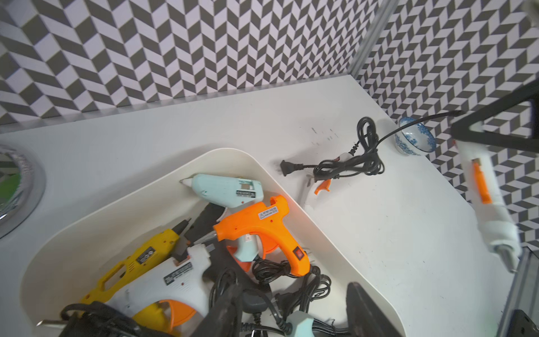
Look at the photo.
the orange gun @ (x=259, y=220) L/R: Left.
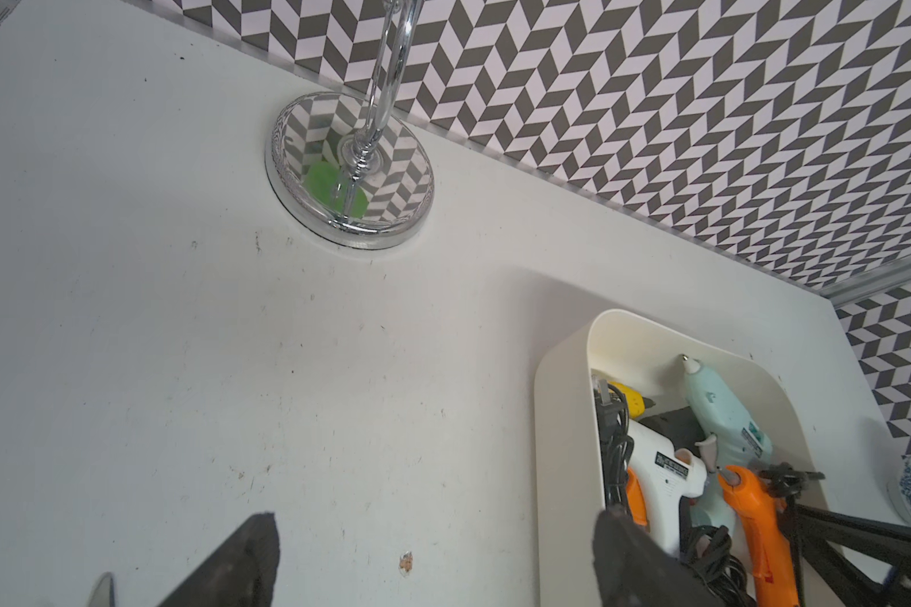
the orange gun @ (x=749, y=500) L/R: Right.
